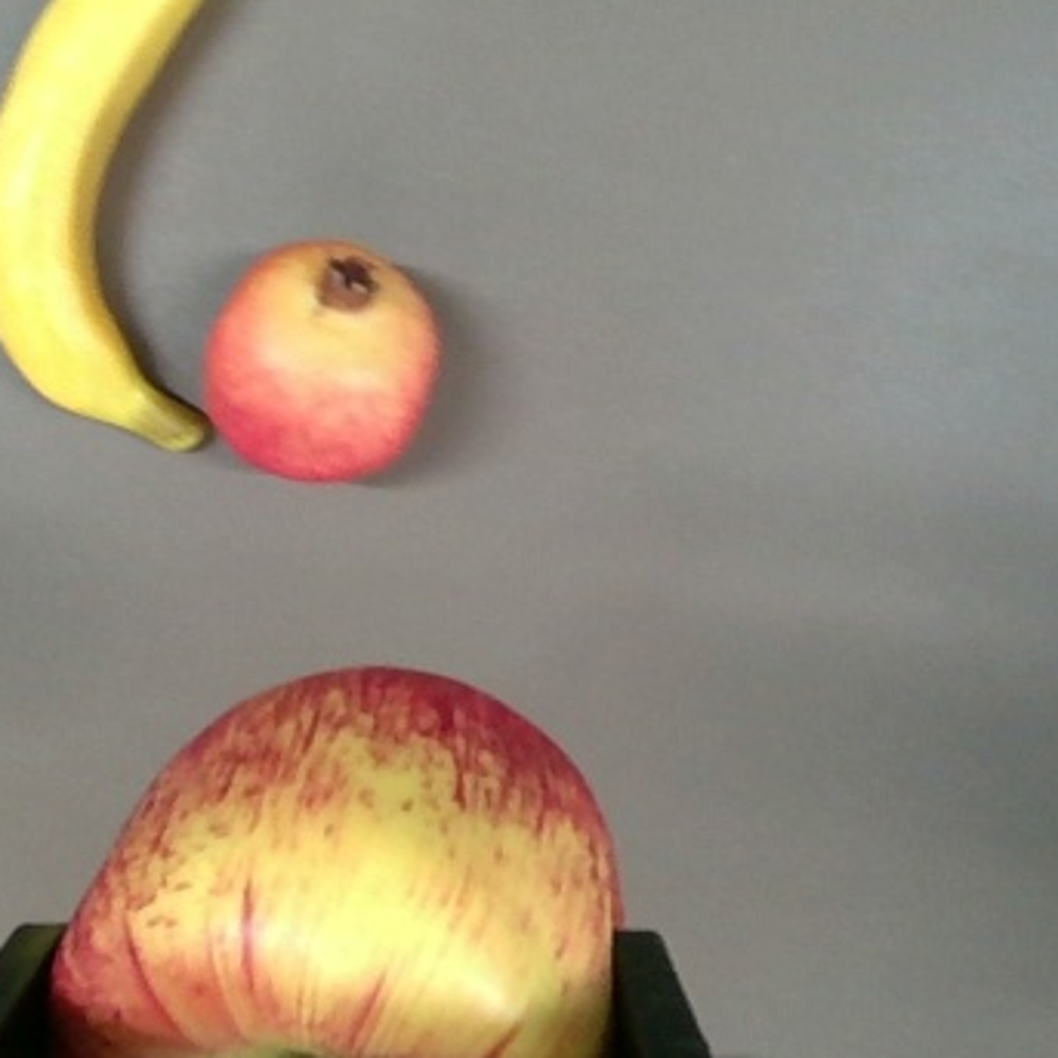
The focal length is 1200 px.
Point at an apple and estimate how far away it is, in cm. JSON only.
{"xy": [334, 960], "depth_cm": 12.4}
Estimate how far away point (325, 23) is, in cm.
41.5
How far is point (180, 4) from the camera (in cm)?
39.1
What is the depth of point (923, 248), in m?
0.417
